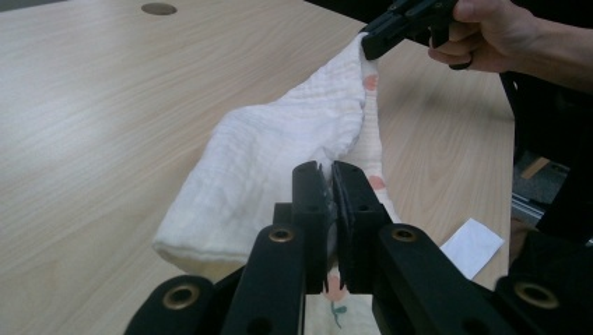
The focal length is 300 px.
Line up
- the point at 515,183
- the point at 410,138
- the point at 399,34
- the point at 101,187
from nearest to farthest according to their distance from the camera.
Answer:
1. the point at 101,187
2. the point at 399,34
3. the point at 410,138
4. the point at 515,183

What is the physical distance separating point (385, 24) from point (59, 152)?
0.948 ft

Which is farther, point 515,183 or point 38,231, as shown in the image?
point 515,183

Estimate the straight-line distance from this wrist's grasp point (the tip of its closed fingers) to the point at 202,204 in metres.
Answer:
0.046

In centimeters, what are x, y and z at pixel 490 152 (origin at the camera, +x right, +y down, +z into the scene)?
(21.3, -1.6, 33.2)

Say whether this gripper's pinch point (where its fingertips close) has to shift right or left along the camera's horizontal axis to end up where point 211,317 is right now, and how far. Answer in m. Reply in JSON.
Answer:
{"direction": "left", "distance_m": 0.025}

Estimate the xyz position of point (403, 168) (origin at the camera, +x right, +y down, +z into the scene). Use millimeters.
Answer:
(102, 0, 289)

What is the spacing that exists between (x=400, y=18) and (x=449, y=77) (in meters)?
0.231

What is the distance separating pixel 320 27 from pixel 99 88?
34.7 cm

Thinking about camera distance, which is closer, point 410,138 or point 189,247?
point 189,247

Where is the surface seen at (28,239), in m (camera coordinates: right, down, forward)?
(-0.165, 0.044, 0.185)

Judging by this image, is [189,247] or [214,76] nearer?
[189,247]

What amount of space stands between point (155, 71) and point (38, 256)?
221 millimetres

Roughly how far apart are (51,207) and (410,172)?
0.286 m

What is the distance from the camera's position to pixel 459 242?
23.8 centimetres

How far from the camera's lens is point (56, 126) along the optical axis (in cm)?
25.3

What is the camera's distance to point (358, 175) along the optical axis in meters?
0.097

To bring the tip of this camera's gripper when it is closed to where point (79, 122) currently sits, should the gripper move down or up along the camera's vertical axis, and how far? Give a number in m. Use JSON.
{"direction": "up", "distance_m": 0.047}

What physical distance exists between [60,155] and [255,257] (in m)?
0.244

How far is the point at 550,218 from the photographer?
1.500ft

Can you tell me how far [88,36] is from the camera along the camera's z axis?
1.183 ft

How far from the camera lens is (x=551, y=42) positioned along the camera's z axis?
0.301 meters

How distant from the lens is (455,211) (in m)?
0.261

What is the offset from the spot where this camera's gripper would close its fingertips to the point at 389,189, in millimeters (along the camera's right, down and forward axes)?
(72, 11, 152)

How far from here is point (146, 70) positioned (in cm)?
33.3

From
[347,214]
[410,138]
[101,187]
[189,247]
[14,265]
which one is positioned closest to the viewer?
[347,214]

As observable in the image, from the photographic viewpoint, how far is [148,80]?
1.050 feet
